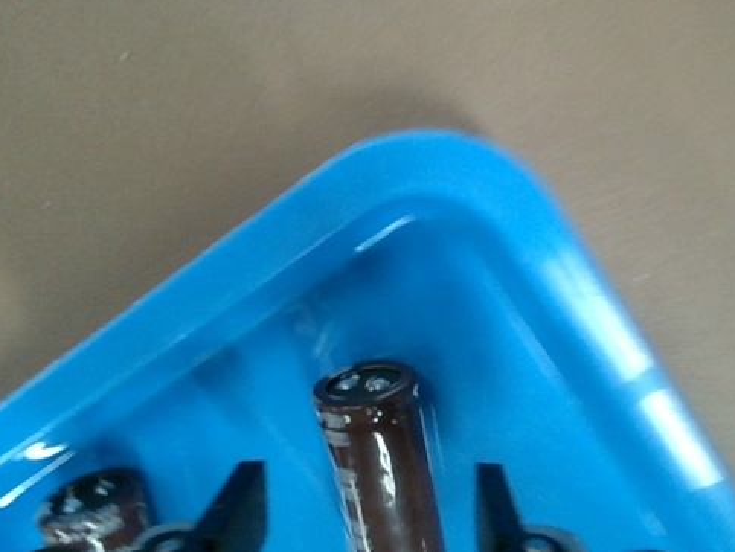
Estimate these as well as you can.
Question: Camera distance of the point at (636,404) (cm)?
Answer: Roughly 14.4 cm

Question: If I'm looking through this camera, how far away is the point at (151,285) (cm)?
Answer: Roughly 18.2 cm

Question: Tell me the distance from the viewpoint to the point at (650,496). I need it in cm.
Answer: Roughly 17.0 cm

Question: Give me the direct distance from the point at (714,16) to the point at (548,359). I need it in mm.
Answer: Roughly 99 mm

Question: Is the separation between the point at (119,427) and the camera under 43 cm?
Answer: Yes

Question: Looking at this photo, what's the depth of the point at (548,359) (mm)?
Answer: Roughly 167 mm

